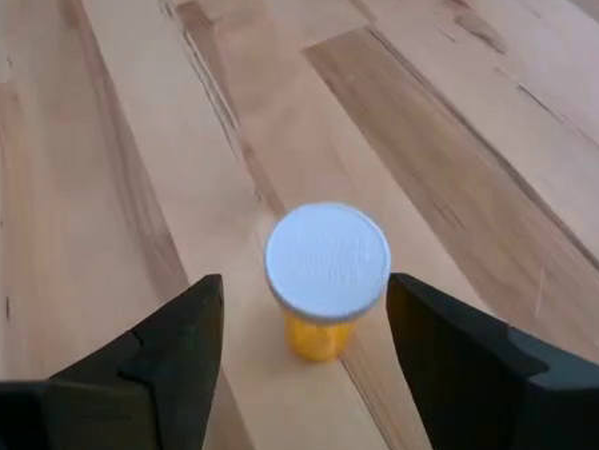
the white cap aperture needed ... 26 millimeters.
